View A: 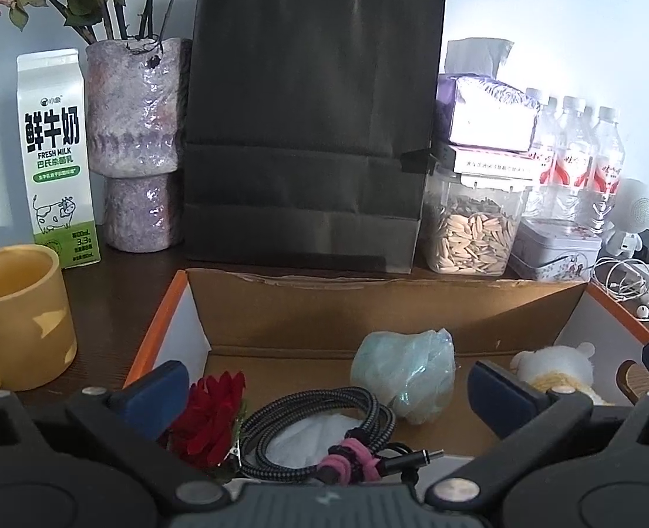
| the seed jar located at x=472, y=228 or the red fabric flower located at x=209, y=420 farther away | the seed jar |
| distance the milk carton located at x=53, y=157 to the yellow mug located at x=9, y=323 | 21.6 centimeters |
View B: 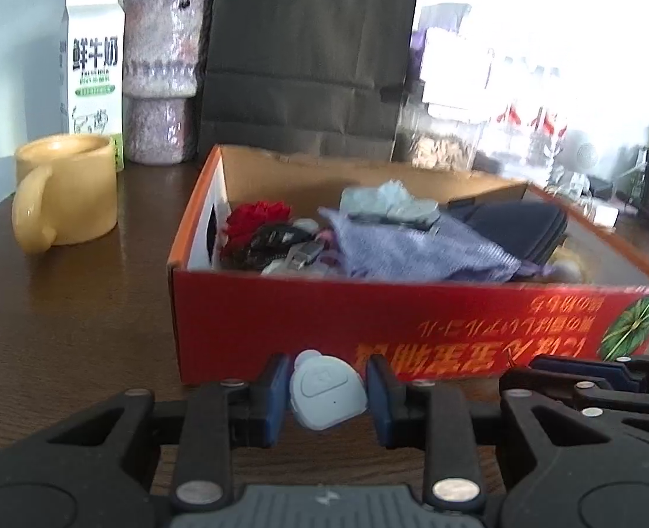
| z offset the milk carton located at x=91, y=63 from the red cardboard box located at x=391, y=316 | 22.3 centimeters |
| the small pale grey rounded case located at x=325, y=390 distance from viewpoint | 12.6 centimeters |
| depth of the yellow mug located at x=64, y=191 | 30.6 centimeters |
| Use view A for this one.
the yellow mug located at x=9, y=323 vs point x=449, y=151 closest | the yellow mug located at x=9, y=323 |
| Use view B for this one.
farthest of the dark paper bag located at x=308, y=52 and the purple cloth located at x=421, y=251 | the dark paper bag |
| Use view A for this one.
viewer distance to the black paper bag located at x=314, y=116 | 43.0 centimeters |
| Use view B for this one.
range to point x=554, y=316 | 22.5 centimeters |
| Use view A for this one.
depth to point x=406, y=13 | 38.2 centimeters |
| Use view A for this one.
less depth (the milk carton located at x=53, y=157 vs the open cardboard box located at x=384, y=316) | the open cardboard box |
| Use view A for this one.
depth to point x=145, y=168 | 43.0 centimeters |
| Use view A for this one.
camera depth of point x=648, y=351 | 18.7 centimeters |
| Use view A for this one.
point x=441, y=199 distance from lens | 46.1 centimeters |
